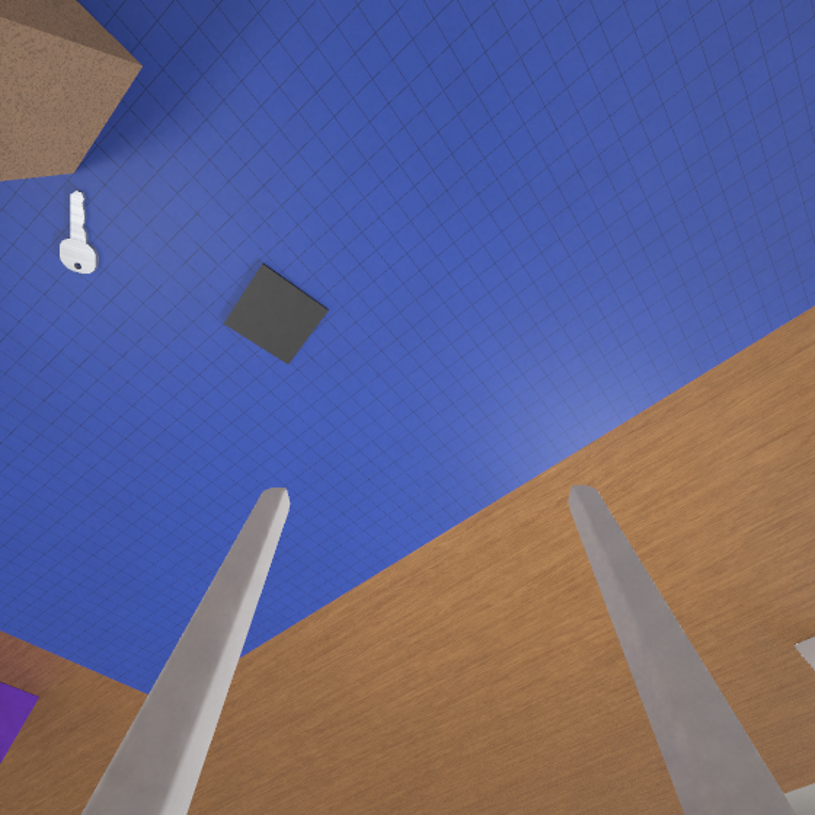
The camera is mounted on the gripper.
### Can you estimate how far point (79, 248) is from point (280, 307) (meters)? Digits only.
0.114

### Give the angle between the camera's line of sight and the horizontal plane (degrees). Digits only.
59

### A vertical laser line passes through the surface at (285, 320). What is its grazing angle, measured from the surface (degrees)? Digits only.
90

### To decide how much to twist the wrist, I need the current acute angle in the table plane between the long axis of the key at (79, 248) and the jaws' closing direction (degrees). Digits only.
68

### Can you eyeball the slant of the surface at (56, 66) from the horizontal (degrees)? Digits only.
90

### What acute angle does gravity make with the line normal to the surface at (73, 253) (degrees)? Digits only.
0

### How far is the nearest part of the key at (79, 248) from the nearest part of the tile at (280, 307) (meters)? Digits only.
0.075

